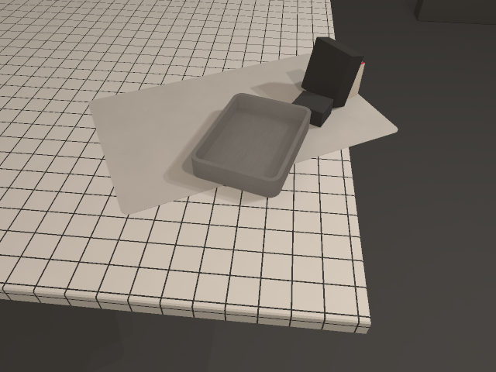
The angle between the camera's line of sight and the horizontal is 45°.
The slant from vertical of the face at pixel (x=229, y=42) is 90°.
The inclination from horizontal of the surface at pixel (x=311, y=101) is 0°.
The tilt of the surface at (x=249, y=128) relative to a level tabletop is 0°.
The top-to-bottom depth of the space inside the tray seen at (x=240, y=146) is 2.9 centimeters.
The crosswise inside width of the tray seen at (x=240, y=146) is 13.3 centimeters.
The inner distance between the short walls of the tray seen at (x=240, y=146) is 18.9 centimeters.
